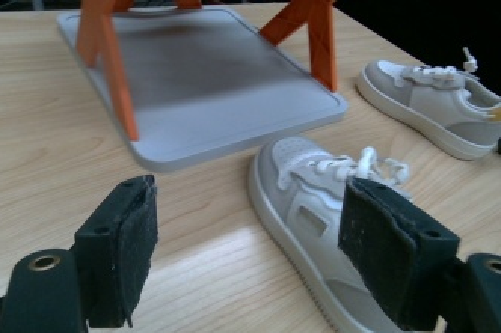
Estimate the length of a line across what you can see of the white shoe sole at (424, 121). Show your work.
True span ≈ 15.4 cm
Endpoints: (356, 83), (483, 155)
Apparent span = √((483 − 356)² + (155 − 83)²) = 146 px
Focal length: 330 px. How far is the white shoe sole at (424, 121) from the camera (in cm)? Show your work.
Distance = focal length × true span ÷ apparent span = 330 × 15.4 ÷ 146 = 34.8 cm
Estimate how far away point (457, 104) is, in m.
0.323
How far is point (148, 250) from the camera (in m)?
0.087
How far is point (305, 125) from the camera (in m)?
0.321
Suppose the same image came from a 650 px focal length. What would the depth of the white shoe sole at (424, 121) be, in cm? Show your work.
Distance = focal length × true span ÷ apparent span = 650 × 15.4 ÷ 146 = 68.6 cm
